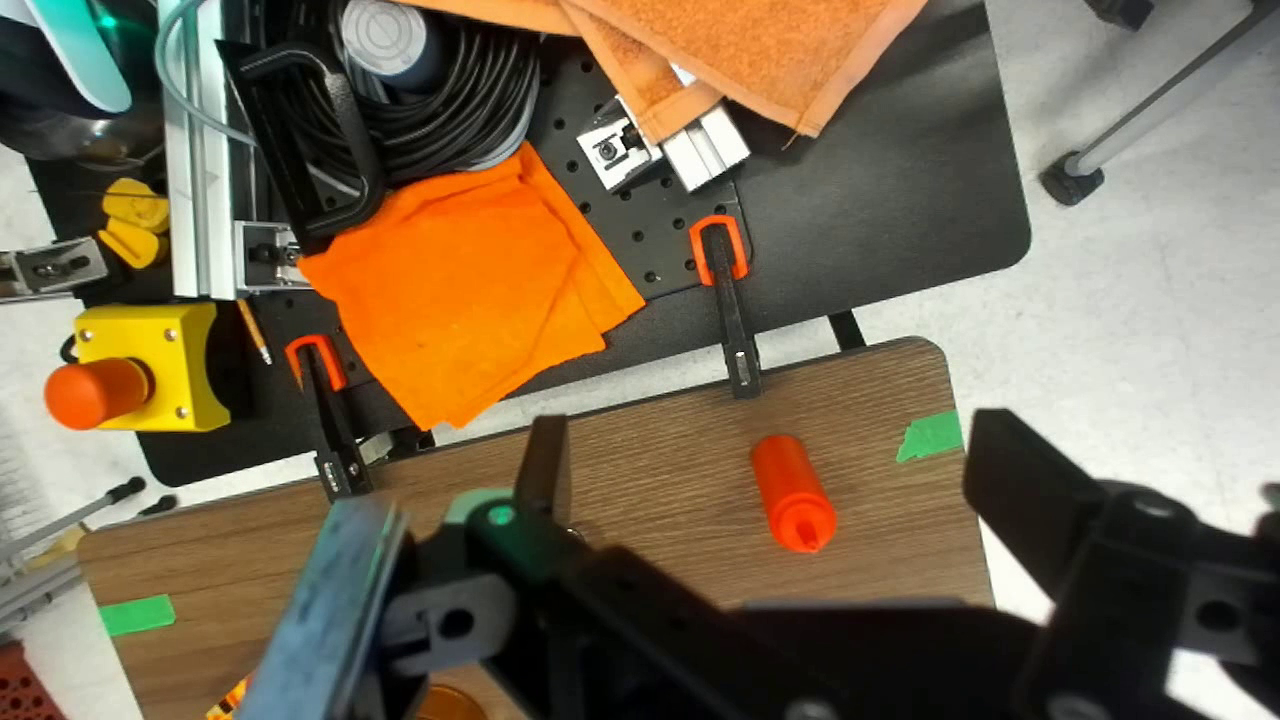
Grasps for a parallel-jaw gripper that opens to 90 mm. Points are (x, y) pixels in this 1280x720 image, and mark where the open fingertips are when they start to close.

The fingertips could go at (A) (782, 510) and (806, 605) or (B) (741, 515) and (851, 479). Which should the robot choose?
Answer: B

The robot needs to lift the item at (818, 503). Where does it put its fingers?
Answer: [[746, 509], [845, 486]]

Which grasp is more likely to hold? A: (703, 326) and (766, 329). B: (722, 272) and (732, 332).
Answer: A

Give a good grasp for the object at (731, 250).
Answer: [[696, 310], [758, 295]]

